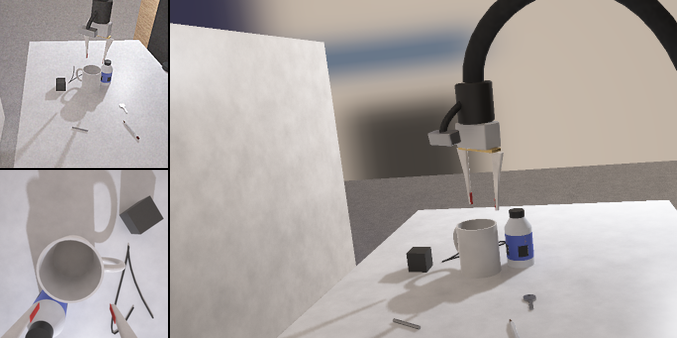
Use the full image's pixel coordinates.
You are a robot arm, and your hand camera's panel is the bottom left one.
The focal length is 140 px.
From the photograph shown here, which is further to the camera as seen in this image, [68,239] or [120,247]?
[120,247]

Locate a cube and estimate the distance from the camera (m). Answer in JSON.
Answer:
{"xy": [141, 216], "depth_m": 0.213}

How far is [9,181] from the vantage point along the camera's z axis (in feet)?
0.773

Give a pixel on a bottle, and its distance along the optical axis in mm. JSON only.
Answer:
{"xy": [47, 318], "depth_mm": 176}

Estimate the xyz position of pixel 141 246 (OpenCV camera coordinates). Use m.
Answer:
(0.103, -0.013, 0.261)

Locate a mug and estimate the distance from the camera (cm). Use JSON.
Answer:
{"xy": [73, 269], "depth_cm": 25.8}

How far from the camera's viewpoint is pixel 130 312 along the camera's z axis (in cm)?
27.6

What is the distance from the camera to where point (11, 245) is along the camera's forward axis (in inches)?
9.91

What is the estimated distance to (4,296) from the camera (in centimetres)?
26.5

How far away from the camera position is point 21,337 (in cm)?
28.0

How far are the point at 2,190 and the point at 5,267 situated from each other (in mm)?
132

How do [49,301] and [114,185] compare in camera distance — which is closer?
[49,301]

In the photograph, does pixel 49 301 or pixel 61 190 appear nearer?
pixel 49 301

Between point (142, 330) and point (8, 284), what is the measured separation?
27.3 cm

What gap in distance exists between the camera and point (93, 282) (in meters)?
0.191

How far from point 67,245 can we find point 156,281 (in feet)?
0.583

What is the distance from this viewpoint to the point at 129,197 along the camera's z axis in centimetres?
24.7

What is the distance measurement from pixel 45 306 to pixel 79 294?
4.8 cm

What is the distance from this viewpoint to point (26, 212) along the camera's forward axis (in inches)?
9.60

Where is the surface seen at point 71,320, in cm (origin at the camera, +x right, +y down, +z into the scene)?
(-2.4, 12.8, 27.8)
